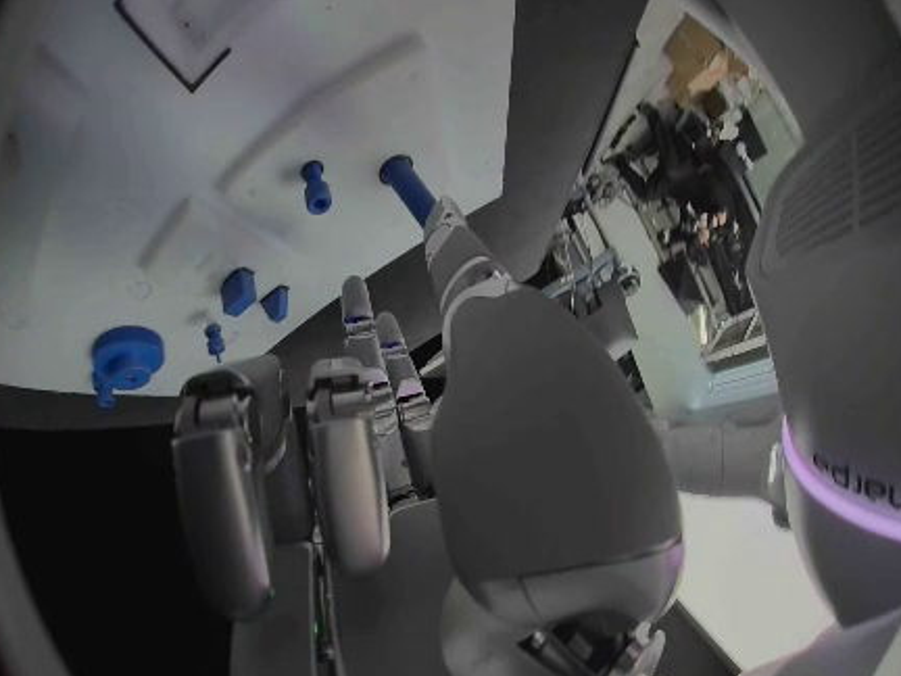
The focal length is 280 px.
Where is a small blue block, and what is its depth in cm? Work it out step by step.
Location: (236, 288)
Edge pixels: (238, 270), (238, 314)
Size in pixels = 314 - 270 = 44 px
Physical size ≈ 2.2 cm
Distance from the camera = focal length · physical size / size in pixels = 280 · 2.2 / 44 = 14.0 cm
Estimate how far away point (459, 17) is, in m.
0.095
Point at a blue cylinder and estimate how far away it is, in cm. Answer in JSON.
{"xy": [397, 174], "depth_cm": 14.6}
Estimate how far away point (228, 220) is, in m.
0.108
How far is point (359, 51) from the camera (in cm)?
8.8
